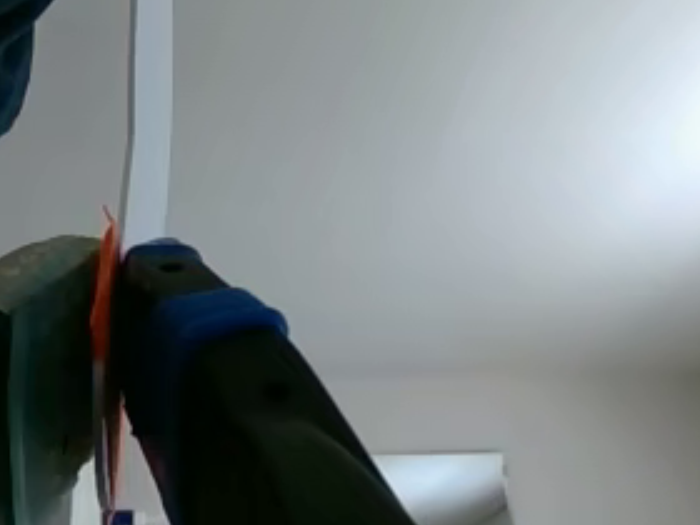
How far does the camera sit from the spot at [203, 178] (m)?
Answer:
1.70
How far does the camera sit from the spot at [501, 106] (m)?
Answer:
1.56
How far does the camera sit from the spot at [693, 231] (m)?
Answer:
1.94
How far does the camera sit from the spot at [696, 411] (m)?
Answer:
2.59
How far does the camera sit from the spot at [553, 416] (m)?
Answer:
2.57
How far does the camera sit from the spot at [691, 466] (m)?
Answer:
2.55
